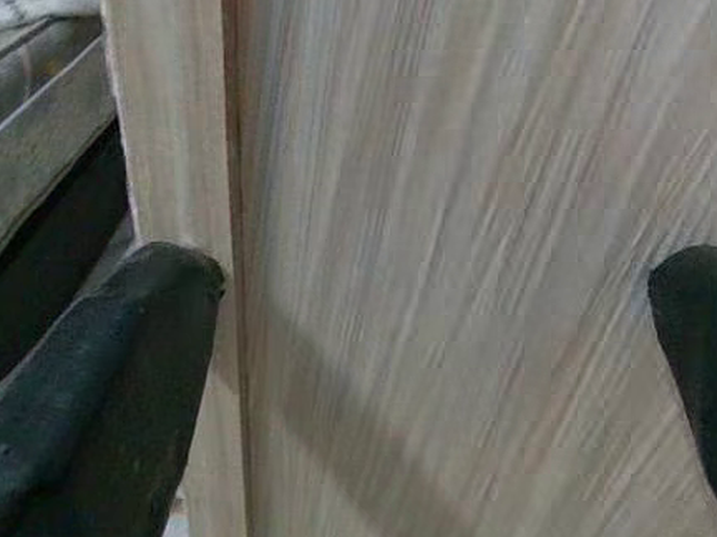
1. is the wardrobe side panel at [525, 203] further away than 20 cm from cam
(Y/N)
N
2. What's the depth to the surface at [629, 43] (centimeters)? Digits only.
7.9
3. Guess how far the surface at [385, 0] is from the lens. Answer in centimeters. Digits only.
8.1
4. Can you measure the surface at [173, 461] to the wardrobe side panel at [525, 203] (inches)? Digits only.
2.3
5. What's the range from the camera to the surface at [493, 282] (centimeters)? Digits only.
10.8
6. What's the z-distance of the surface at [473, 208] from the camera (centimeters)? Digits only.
9.9
